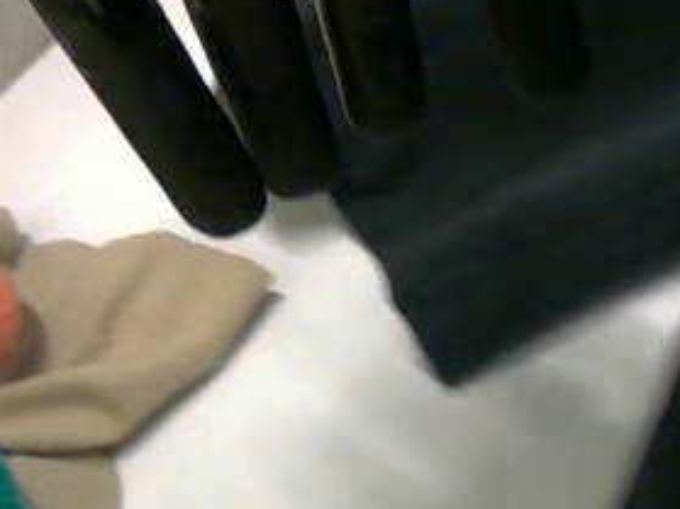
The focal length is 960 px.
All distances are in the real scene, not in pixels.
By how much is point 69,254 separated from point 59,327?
6.7cm

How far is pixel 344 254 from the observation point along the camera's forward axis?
0.333 meters

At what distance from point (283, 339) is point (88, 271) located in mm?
104

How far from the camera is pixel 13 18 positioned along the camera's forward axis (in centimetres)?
68.8

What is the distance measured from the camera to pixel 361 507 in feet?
0.839

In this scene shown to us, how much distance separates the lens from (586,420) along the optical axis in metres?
0.235

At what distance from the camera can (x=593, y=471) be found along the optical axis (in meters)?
0.224

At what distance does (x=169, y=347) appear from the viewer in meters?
0.330

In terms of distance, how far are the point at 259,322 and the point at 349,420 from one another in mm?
66

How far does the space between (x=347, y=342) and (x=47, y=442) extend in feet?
0.332

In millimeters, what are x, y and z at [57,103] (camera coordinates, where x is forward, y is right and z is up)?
(617, -165, 89)

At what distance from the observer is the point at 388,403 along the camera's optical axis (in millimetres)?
276

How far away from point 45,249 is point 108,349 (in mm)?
122

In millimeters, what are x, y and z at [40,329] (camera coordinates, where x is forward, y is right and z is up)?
(371, -107, -28)

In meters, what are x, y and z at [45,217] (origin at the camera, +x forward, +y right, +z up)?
(0.510, -0.144, 0.017)

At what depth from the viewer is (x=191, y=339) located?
332mm

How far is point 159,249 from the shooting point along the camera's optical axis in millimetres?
362
